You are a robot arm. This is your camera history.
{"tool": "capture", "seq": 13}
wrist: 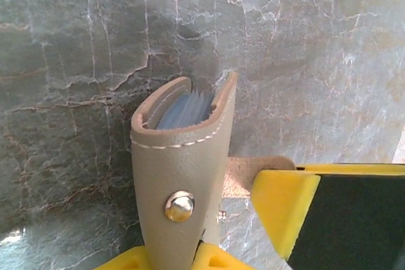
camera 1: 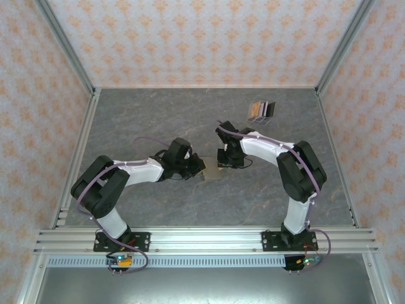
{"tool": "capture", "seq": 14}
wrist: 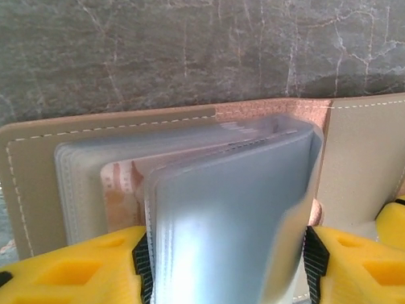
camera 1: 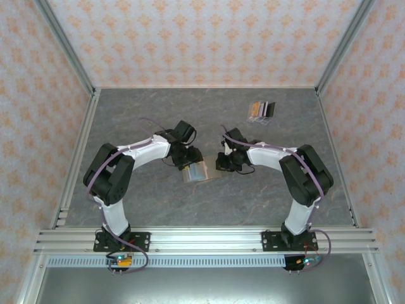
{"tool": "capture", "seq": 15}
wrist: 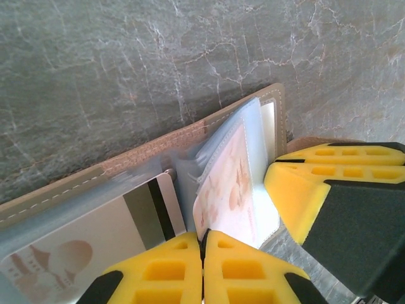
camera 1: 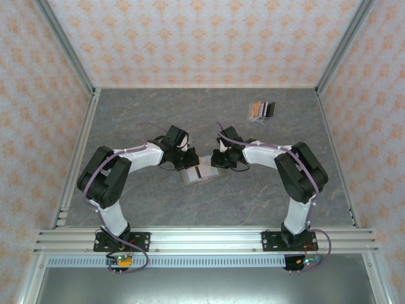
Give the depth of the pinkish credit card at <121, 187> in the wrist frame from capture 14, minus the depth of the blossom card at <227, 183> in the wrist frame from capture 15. -0.027 meters
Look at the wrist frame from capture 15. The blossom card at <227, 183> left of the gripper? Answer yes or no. No
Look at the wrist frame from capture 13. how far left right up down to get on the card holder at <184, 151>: 0.002 meters to the right / 0.043 meters up
